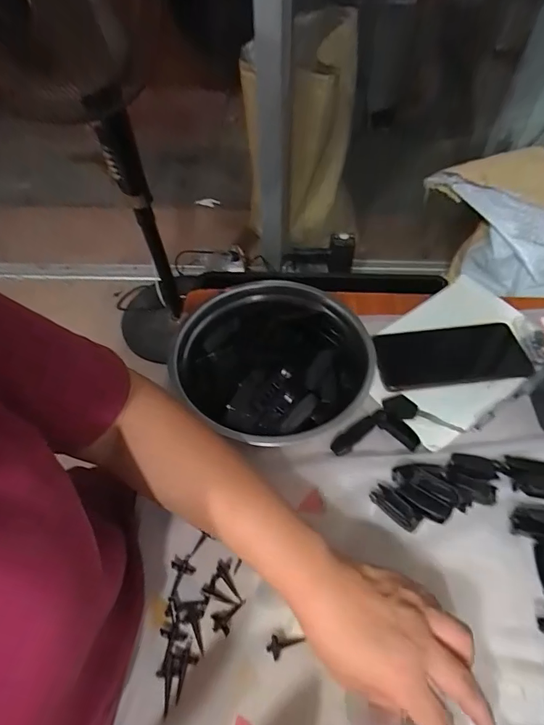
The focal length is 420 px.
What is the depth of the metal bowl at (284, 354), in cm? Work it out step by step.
Edges: (168, 363), (377, 363)
Real size across the view ~ 22.7 cm
Size in the image = 377 - 168 = 209 px
Distance from the camera = focal length * real size / size in the image = 420 * 22.7 / 209 = 45.6 cm
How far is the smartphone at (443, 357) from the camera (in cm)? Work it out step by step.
Edges: (376, 364), (523, 349)
Real size across the view ~ 17.0 cm
Size in the image = sqrt((523 - 376)**2 + (364 - 349)**2) = 148 px
Distance from the camera = focal length * real size / size in the image = 420 * 17.0 / 148 = 48.2 cm
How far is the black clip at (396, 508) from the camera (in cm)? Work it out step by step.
Edges: (375, 488), (417, 527)
Real size across the view ~ 5.3 cm
Size in the image = sqrt((417 - 375)**2 + (527 - 488)**2) = 57 px
Distance from the camera = focal length * real size / size in the image = 420 * 5.3 / 57 = 39.1 cm
